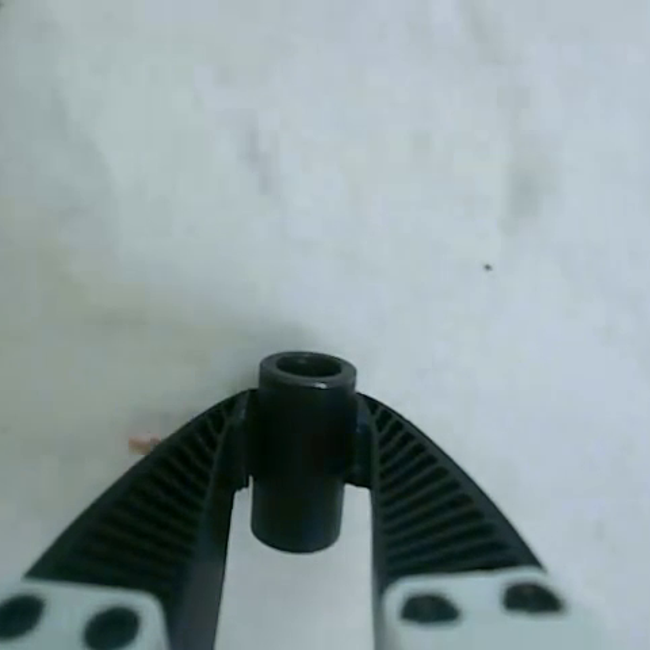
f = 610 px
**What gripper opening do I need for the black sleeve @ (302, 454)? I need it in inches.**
About 0.8 inches

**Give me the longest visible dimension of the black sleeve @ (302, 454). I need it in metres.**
About 0.042 metres

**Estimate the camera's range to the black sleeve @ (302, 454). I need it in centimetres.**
About 12.1 centimetres

